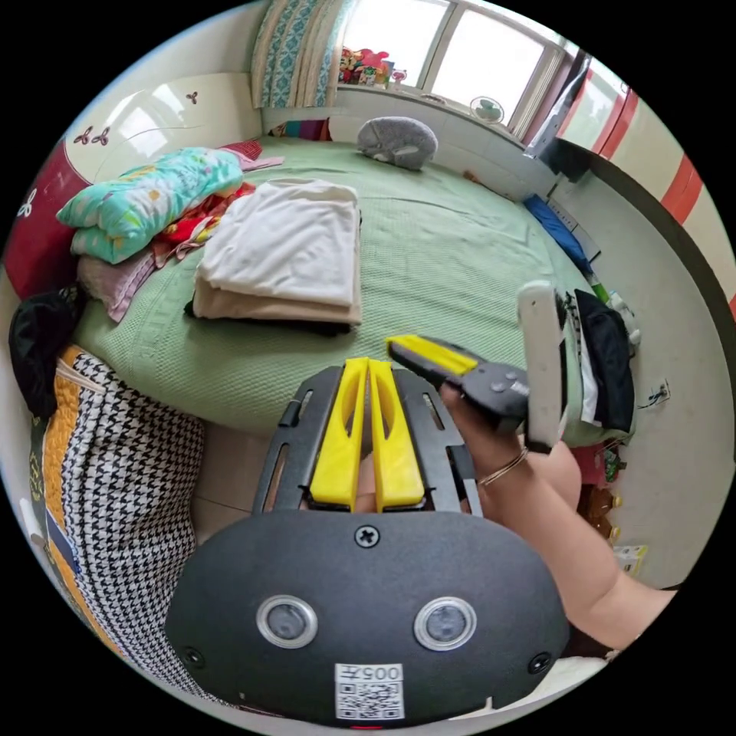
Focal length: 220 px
Which is nearer to the camera, would you say: the spot at (356,286) or the spot at (254,314)? Answer: the spot at (254,314)
distance camera the spot at (489,297) Answer: 0.480 meters
Is the spot at (447,478) at a shallower depth than the spot at (254,307)? True or false? Answer: true
how far away is the spot at (466,300) from the camera in this shot Answer: 0.461 meters
What's the camera depth reading for the spot at (248,457)? Answer: 0.671 meters
